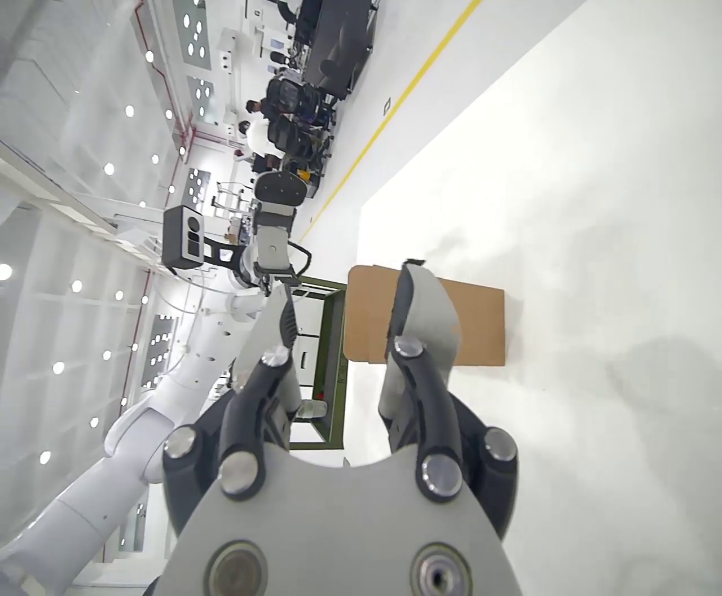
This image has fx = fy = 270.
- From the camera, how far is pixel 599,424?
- 7.4 in.
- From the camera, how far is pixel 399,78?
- 85.3 in.
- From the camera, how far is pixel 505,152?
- 11.9 in.
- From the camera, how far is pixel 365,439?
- 21.3 in.
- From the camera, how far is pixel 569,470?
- 8.0 in.
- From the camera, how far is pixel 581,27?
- 8.7 in.
